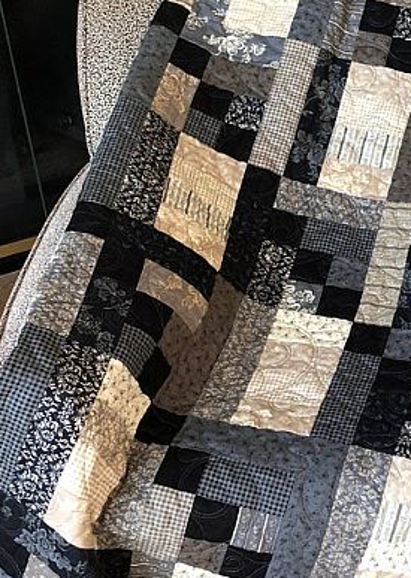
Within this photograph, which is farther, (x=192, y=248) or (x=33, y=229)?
(x=33, y=229)

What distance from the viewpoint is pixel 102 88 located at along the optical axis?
4.96 ft

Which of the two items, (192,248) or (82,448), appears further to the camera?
(192,248)

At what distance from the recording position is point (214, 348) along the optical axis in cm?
131

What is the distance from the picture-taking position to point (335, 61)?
1420 mm

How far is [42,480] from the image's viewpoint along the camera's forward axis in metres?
1.13

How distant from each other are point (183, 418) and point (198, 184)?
1.05ft

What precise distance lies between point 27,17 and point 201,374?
44.1 inches

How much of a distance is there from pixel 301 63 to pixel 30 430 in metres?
0.62

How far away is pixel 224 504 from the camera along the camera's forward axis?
114 centimetres

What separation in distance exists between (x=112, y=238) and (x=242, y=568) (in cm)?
42

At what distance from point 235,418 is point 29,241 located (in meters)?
1.21

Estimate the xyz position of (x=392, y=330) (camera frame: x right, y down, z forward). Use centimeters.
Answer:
(24, 5, 129)

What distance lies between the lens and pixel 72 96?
2249 millimetres

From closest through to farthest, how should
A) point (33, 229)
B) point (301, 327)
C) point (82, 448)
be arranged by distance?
1. point (82, 448)
2. point (301, 327)
3. point (33, 229)

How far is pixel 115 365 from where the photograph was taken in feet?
3.88

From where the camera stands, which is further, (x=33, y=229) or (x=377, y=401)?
(x=33, y=229)

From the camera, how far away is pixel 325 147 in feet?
4.61

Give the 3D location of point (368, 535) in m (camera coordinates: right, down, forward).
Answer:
(0.18, 0.27, 1.11)

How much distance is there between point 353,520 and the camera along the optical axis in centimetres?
111

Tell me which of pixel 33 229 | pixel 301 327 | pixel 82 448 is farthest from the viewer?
pixel 33 229

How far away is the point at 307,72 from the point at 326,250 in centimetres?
24

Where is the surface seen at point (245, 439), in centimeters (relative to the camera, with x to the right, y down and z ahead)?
(5, 17, 118)
